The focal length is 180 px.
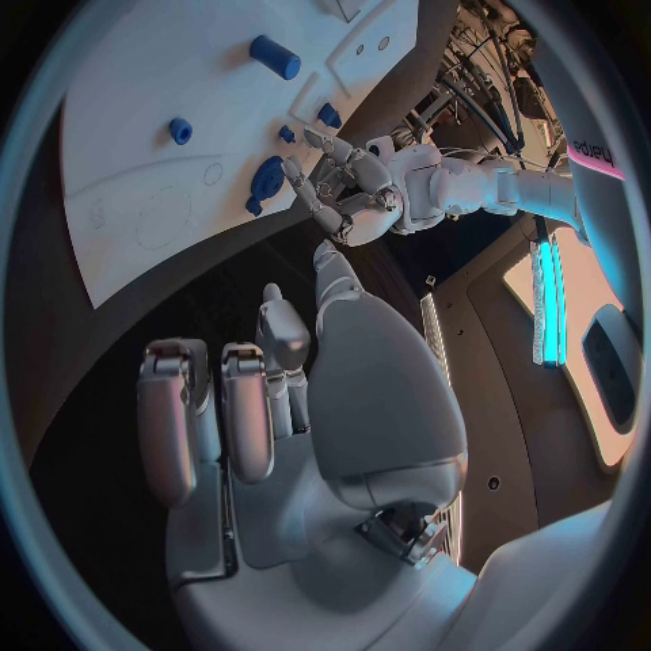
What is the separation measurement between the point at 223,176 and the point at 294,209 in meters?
0.335

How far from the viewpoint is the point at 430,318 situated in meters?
2.803

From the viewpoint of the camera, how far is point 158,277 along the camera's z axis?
180 mm

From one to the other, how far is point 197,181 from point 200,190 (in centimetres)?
1.3

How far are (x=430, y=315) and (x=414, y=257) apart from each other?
2.788ft

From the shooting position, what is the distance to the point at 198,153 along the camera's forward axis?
115 millimetres

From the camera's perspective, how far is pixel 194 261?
0.783ft

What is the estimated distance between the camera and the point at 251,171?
198mm

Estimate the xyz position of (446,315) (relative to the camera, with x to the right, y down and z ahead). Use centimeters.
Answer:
(204.4, -12.4, 255.8)

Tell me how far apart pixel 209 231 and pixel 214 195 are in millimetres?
50

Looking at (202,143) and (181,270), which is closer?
(202,143)

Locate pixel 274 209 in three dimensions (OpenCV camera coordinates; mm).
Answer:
(-96, -193, 347)

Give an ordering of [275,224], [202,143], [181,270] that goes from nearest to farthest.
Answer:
1. [202,143]
2. [181,270]
3. [275,224]

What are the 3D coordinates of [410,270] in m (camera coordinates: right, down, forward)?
(1.560, -0.759, 2.922)

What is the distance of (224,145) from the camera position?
132 mm

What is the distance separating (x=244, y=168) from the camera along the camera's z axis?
18.4 cm

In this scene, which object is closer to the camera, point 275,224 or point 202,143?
point 202,143

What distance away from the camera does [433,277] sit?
2.908m

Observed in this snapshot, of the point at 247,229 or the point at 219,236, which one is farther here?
the point at 247,229

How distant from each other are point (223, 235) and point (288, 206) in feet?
0.627

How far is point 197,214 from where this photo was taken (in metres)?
0.172

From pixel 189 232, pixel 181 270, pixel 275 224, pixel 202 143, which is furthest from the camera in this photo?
pixel 275 224

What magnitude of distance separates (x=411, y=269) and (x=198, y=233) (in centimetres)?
329.4
